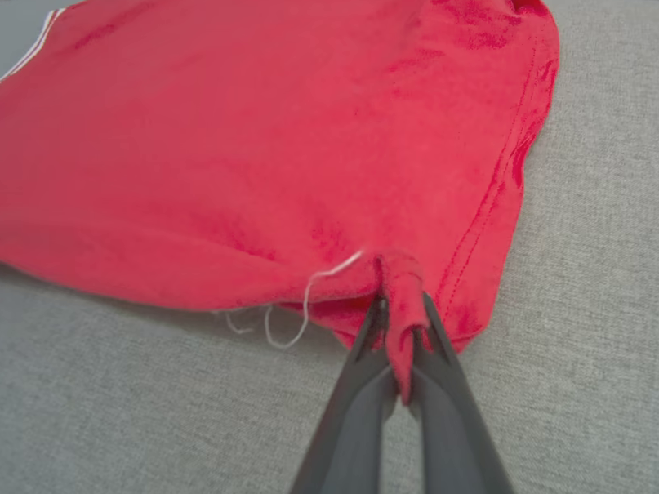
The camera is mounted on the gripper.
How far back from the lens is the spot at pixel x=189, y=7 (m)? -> roughly 0.309 metres
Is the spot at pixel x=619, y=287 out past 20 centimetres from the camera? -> no
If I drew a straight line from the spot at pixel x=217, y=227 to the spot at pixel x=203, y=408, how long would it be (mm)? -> roughly 78 millimetres
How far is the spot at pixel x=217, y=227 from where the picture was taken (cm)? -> roughly 19.1 centimetres
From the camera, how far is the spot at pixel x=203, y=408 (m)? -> roughly 0.165 metres
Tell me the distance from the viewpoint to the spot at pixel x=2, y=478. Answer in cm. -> roughly 17.6 centimetres
